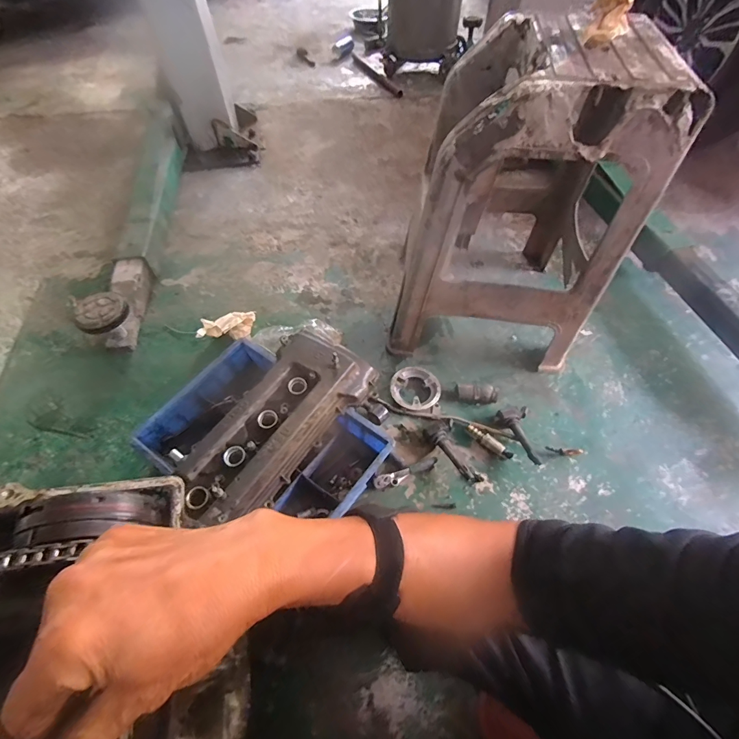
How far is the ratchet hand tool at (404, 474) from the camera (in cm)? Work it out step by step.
Edges: (373, 485), (436, 462)
Physical size parallel to the image plane ~ 14.6 cm
Apparent size = sqrt((436 - 373)**2 + (485 - 462)**2) = 67 px
Focal length ~ 380 px
Depth = focal length * physical size / apparent size = 380 * 14.6 / 67 = 82.8 cm
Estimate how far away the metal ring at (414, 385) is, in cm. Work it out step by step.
Edges: (389, 389), (441, 389)
Physical size parallel to the image plane ~ 13.0 cm
Apparent size = 441 - 389 = 52 px
Depth = focal length * physical size / apparent size = 380 * 13.0 / 52 = 95.0 cm
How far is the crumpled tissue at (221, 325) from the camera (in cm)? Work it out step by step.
Edges: (196, 330), (253, 327)
Physical size parallel to the image plane ~ 15.1 cm
Apparent size = sqrt((253 - 196)**2 + (330 - 327)**2) = 57 px
Depth = focal length * physical size / apparent size = 380 * 15.1 / 57 = 100.7 cm
